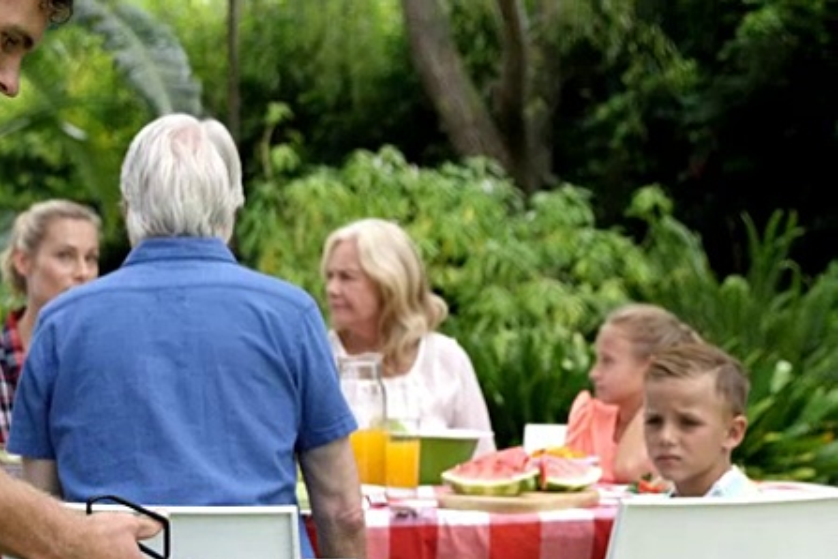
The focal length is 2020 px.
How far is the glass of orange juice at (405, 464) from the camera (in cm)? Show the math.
Edge pixels: (403, 435), (401, 488)
Real span: about 12.7 cm
Span in the image = sqrt((403 - 401)^2 + (488 - 435)^2) = 53 px
Distance from the camera = focal length * real span / span in the image = 2020 * 12.7 / 53 = 484.0 cm
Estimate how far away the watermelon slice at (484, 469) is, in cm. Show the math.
Edge pixels: (444, 483), (536, 461)
Real span: about 22.1 cm
Span in the image = sqrt((536 - 444)^2 + (483 - 461)^2) = 95 px
Distance from the camera = focal length * real span / span in the image = 2020 * 22.1 / 95 = 469.9 cm
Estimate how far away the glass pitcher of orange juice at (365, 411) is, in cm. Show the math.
Edge pixels: (357, 355), (378, 485)
Real span: about 32.0 cm
Span in the image = sqrt((378 - 357)^2 + (485 - 355)^2) = 132 px
Distance from the camera = focal length * real span / span in the image = 2020 * 32.0 / 132 = 489.7 cm
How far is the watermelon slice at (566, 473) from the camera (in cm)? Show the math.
Edge pixels: (539, 473), (602, 473)
Real span: about 14.8 cm
Span in the image = 602 - 539 = 63 px
Distance from the camera = focal length * real span / span in the image = 2020 * 14.8 / 63 = 474.5 cm
